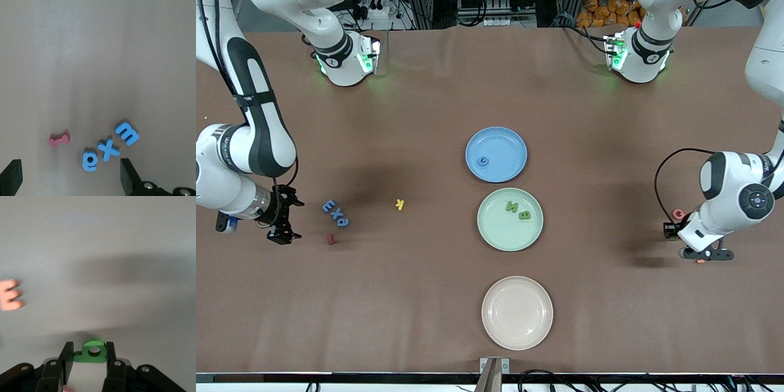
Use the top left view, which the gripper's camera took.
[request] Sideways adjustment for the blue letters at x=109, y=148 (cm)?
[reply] Approximately 5.7 centimeters to the right.
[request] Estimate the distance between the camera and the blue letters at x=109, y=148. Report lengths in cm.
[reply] About 27.3 centimeters from the camera.
